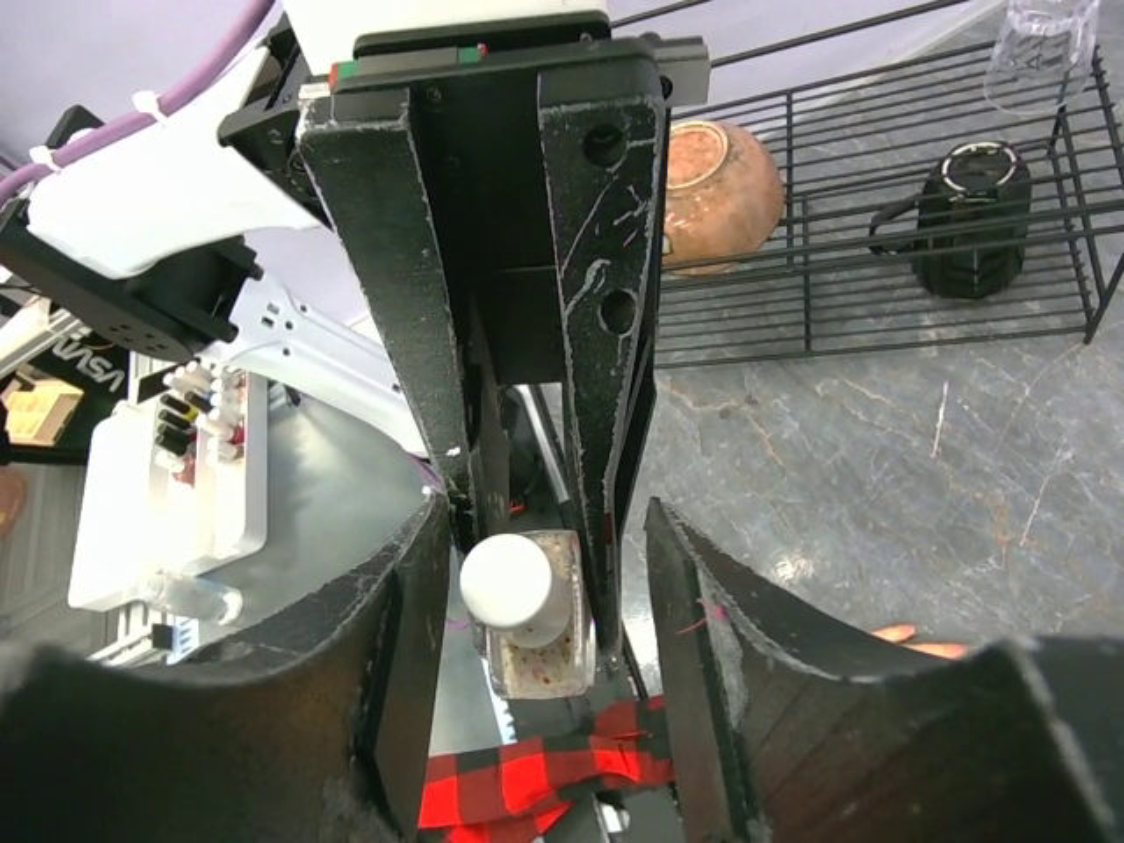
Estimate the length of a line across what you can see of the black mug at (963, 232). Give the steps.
True size ≈ 11.6 cm
Endpoints: (915, 272), (1030, 177)
Size in pixels = √((1030 - 915)² + (272 - 177)²) = 149 px
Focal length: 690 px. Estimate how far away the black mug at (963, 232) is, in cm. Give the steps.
Depth = focal length · true size / size in pixels = 690 · 11.6 / 149 = 53.7 cm
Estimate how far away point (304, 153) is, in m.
0.123
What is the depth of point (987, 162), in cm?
50.4
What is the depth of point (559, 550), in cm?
14.4
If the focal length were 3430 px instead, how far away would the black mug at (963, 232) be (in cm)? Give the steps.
Depth = focal length · true size / size in pixels = 3430 · 11.6 / 149 = 267.0 cm
